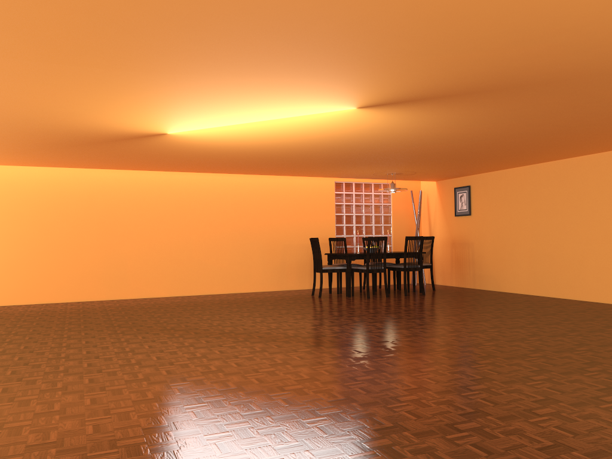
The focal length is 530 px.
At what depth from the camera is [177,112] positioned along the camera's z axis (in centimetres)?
389

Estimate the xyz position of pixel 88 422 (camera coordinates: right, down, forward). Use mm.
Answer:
(-924, 820, 2249)

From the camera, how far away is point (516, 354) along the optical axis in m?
3.44

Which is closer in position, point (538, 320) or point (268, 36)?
point (268, 36)

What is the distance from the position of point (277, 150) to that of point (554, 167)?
3.58 meters

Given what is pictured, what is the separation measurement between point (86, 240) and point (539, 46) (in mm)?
6105

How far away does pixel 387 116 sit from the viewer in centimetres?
411

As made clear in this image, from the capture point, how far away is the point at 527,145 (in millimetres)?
5503

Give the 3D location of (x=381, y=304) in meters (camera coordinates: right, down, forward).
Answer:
(0.89, 0.88, 6.22)

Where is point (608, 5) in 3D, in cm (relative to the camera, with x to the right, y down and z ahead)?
(125, -93, 219)

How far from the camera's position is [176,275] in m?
7.51

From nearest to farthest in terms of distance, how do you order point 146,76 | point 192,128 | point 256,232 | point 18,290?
point 146,76, point 192,128, point 18,290, point 256,232

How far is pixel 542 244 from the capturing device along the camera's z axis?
682 cm

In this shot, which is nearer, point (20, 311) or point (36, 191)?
point (20, 311)

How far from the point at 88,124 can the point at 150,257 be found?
11.2 feet

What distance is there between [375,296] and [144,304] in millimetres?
2993

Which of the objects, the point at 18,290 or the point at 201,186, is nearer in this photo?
the point at 18,290

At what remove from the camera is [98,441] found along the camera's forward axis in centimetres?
203

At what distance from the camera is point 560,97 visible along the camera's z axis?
364 cm

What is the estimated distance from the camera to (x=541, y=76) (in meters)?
3.15

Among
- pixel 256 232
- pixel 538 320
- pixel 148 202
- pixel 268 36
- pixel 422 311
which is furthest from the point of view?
pixel 256 232

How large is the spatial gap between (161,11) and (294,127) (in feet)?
7.64

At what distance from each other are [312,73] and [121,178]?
4949mm
